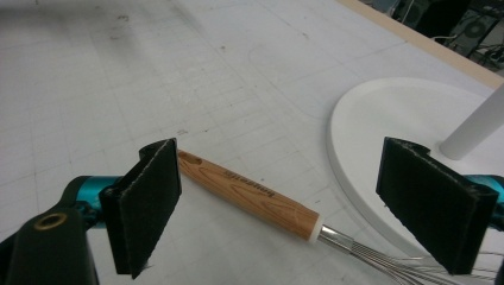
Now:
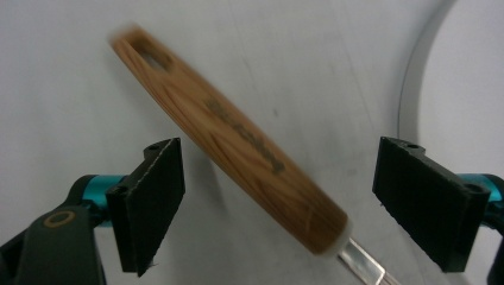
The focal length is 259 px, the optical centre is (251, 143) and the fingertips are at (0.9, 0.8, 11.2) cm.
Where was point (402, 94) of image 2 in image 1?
[330, 159]
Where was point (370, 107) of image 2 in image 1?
[314, 166]
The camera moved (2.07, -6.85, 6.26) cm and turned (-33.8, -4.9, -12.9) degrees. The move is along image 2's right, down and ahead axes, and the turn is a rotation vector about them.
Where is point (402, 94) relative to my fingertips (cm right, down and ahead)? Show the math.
Same point in image 1: (330, 159)
Lens distortion: small
Corrected for the turn = (330, 159) rotated by (33.8, 4.9, 12.9) degrees = (380, 16)
Disparity in y = 16 − 94 = -78 px
Pixels from centre = 16 − 143 = -127 px
Depth = (focal length × move down − pixels from centre × move ahead) / disparity = (259 × (-6.85) − (-127) × 6.26) / (-78) = (-1774.15 − (-795.02)) / (-78) = -979.13 / (-78) = 12.6 cm
Right of the camera = (x − centre x) × depth / focal length = (402 − 251) × 12.6 / 259 = 7.3 cm
Down from the camera = (y − centre y) × depth / focal length = (94 − 143) × 12.6 / 259 = -2.4 cm
From the fingertips = (right, down, depth) − fingertips = (7.3, -2.4, 12.6) − (0.9, 0.8, 11.2) = (6.4, -3.2, 1.4) cm
Between the fingers? no
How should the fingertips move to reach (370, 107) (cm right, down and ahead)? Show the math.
Same point in image 1: (314, 166)
Lens distortion: small
Corrected for the turn = (314, 166) rotated by (33.8, 4.9, 12.9) degrees = (359, 21)
Disparity in y = 21 − 107 = -86 px
Pixels from centre = 21 − 143 = -122 px
Depth = (focal length × move down − pixels from centre × move ahead) / disparity = (259 × (-6.85) − (-122) × 6.26) / (-86) = (-1774.15 − (-763.72)) / (-86) = -1010.43 / (-86) = 11.7 cm
Right of the camera = (x − centre x) × depth / focal length = (370 − 251) × 11.7 / 259 = 5.4 cm
Down from the camera = (y − centre y) × depth / focal length = (107 − 143) × 11.7 / 259 = -1.6 cm
From the fingertips = (right, down, depth) − fingertips = (5.4, -1.6, 11.7) − (0.9, 0.8, 11.2) = (4.5, -2.4, 0.5) cm
Between the fingers? no
